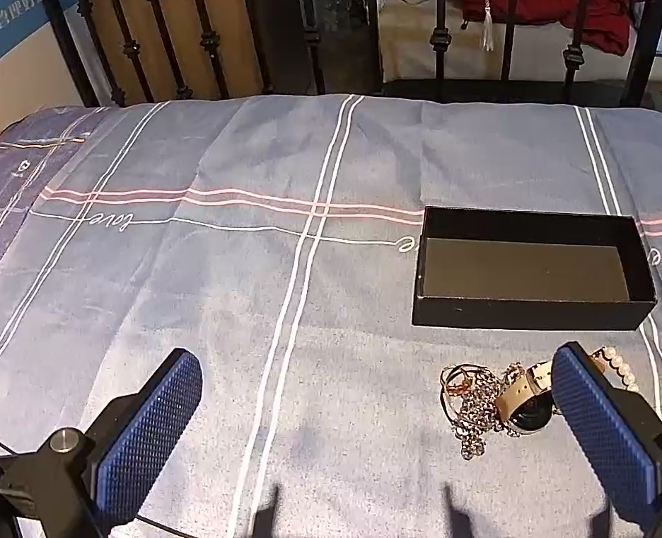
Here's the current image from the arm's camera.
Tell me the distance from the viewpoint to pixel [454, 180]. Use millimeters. 432 mm.
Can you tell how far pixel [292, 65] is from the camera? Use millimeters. 1411 mm.
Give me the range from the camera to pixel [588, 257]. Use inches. 14 in.
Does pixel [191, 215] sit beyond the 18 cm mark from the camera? Yes.
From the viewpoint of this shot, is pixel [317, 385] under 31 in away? Yes.
